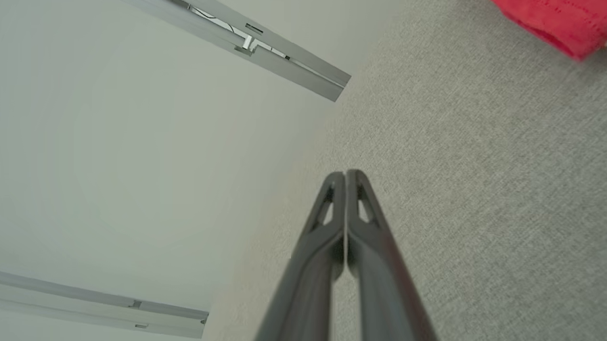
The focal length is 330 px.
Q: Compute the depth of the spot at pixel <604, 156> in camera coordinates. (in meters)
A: I'd estimate 0.127 meters.
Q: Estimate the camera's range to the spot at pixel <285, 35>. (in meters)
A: Approximately 0.678 meters.
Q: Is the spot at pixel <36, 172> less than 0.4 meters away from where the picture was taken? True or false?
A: False.
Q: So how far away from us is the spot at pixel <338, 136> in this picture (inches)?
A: Looks like 14.7 inches.
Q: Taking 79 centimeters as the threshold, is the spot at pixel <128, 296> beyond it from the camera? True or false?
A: True.
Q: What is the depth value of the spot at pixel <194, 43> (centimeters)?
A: Depth: 68.4 centimeters.
